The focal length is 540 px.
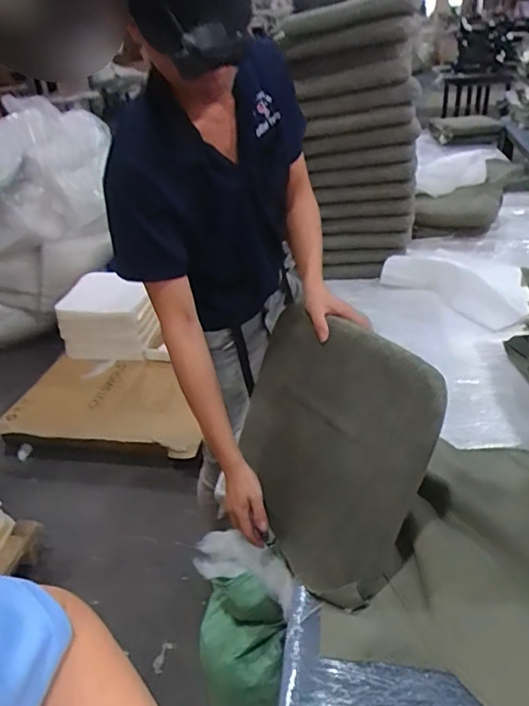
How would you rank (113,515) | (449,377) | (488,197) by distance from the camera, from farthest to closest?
(488,197)
(113,515)
(449,377)

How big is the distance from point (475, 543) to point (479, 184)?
6.240 feet

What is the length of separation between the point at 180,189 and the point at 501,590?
0.86 metres

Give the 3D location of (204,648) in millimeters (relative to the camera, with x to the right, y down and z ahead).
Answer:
(-133, 649, 1182)

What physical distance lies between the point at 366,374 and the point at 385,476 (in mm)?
167

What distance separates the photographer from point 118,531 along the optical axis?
1834 millimetres

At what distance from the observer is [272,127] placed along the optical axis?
3.287 feet

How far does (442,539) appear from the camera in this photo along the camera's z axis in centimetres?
92.5

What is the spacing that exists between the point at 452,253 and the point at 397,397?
1597mm

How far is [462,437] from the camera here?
4.124 feet

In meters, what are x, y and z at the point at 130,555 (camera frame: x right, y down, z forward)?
(-0.439, 0.662, 1.762)

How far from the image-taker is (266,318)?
4.153 ft

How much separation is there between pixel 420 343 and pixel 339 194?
0.61 metres

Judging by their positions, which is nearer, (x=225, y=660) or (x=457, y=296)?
(x=225, y=660)

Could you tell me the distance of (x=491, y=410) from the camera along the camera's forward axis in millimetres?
1330

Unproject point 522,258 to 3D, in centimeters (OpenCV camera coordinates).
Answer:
(104.5, -38.2, 217.6)

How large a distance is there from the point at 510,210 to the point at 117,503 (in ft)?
7.32

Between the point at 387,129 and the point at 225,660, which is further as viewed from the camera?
the point at 387,129

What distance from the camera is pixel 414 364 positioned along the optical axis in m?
0.84

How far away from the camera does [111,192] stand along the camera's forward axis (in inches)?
35.96

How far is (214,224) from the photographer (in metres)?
1.06

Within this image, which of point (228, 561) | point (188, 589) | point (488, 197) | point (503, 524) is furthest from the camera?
point (488, 197)

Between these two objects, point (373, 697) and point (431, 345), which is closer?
point (373, 697)
